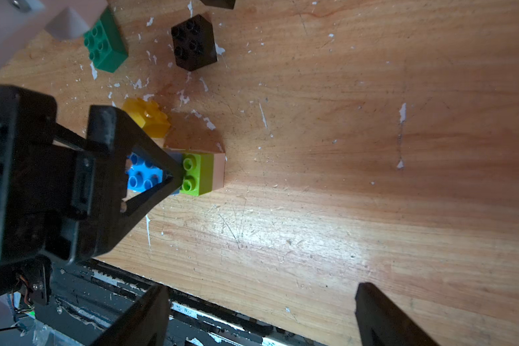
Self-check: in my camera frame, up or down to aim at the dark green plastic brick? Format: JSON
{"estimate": "up"}
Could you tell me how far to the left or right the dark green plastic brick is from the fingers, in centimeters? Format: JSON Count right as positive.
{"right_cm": -16.7}
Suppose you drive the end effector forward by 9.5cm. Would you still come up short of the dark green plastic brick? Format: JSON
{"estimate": true}
